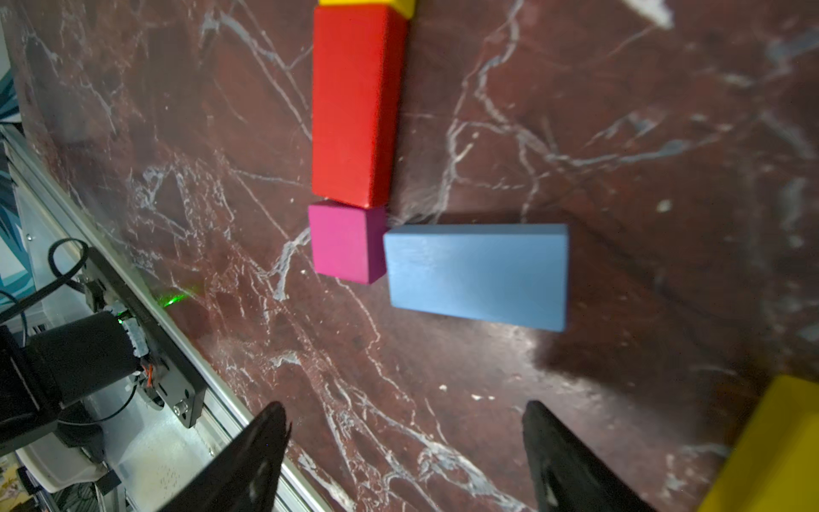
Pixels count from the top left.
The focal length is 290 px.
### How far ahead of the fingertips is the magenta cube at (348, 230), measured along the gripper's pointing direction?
Still 0.044 m.

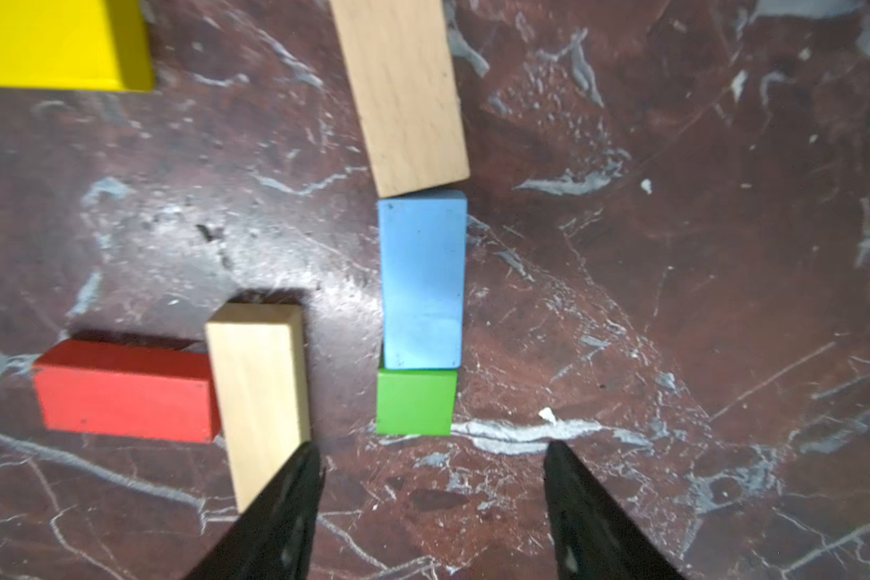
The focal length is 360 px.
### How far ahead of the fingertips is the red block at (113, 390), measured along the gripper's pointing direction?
Still 0.035 m.

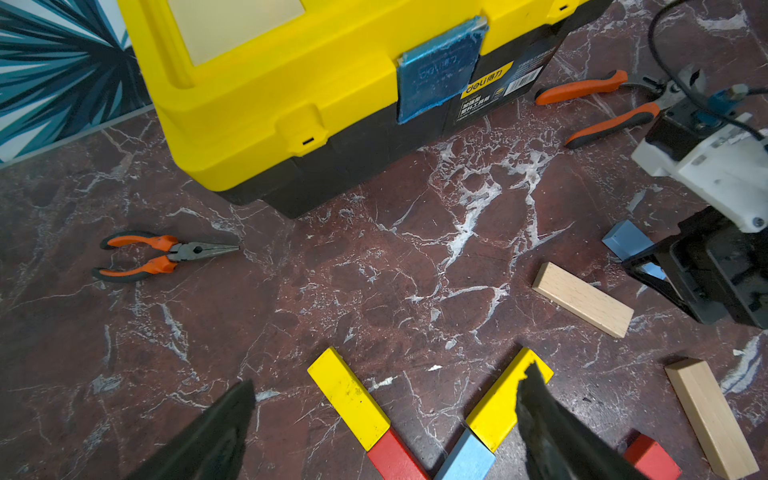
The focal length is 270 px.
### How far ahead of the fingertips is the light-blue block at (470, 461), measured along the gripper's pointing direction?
Still 0.070 m.

